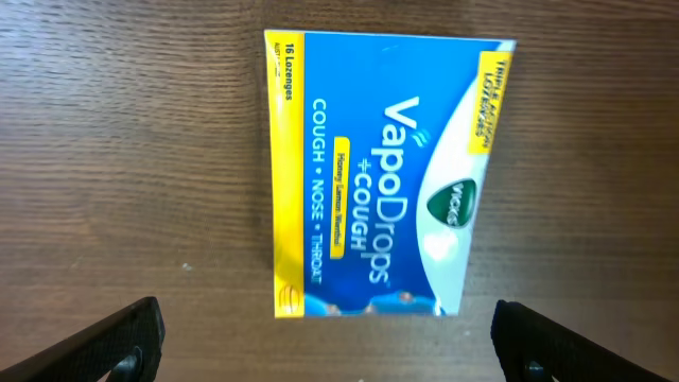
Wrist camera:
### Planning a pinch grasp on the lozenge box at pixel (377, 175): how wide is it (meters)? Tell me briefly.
The breadth of the lozenge box at pixel (377, 175) is about 0.077 m.

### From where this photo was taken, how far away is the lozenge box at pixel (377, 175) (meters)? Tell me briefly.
From the viewpoint of this photo, the lozenge box at pixel (377, 175) is 0.123 m away.

